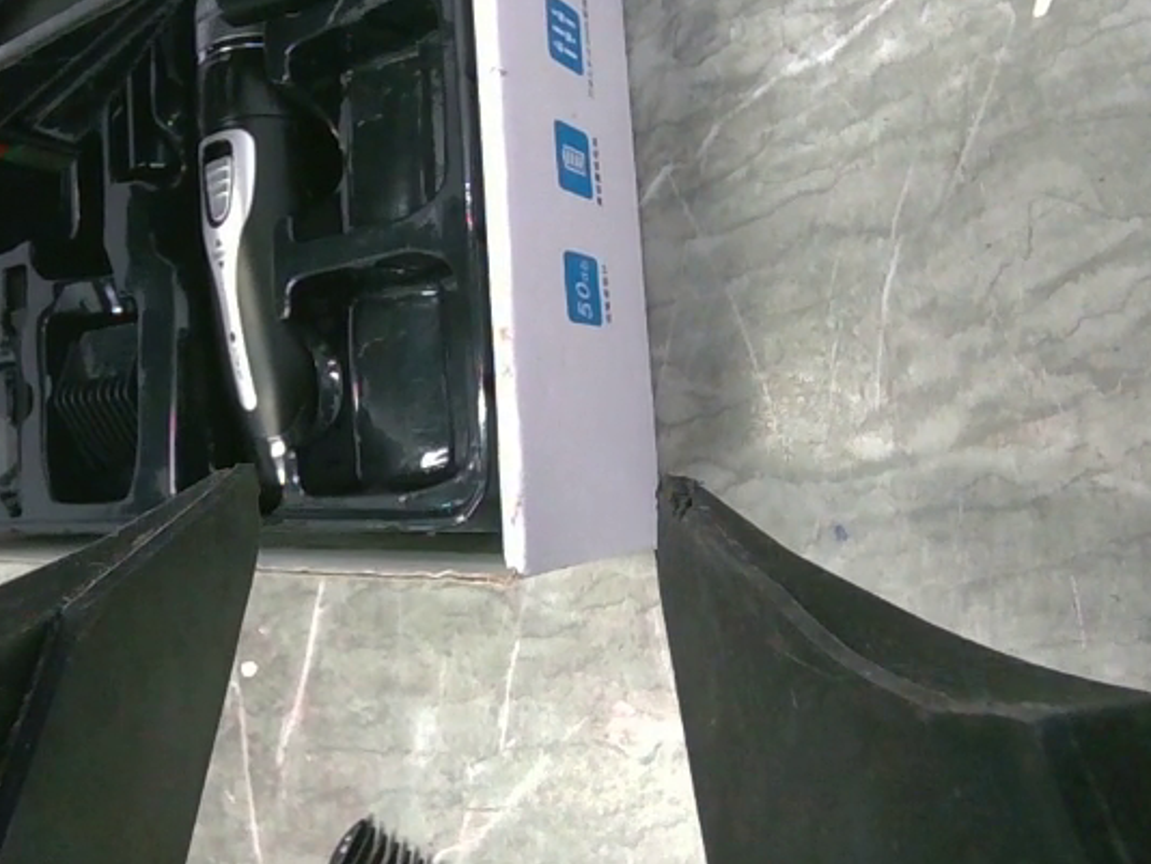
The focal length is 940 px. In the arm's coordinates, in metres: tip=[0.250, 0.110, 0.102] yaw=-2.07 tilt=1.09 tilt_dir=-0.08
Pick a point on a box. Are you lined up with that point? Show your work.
Box: at (555, 171)
Where the gripper would land, going straight down: (704, 474)
Gap right in the picture ≈ -0.013 m
Gap up in the picture ≈ 0.066 m
Picture right, in the arm's axes = (cos(yaw), sin(yaw)) = (cos(-2.07), sin(-2.07)) = (-0.479, -0.878)
Picture up, in the arm's axes = (-sin(yaw), cos(yaw)) = (0.878, -0.479)
Move = gap right × picture right + gap up × picture up = -0.013 × (-0.479, -0.878) + 0.066 × (0.878, -0.479) = (0.064, -0.020) m
Target = tip + move = (0.250, 0.110) + (0.064, -0.020) = (0.314, 0.090) m
Length of the move = √(0.064² + (-0.020)²) = 0.067 m
Lined up (within 0.02 m)? 0.067 ≥ 0.02, so no
